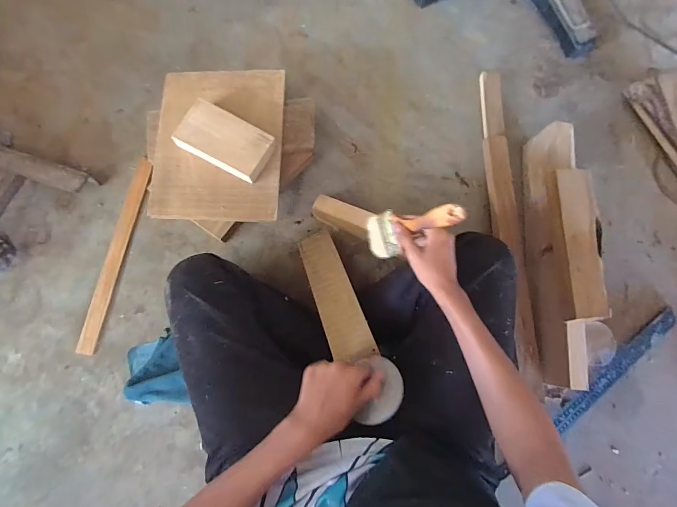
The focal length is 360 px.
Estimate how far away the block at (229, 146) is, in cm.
66.1
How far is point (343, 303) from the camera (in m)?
0.65
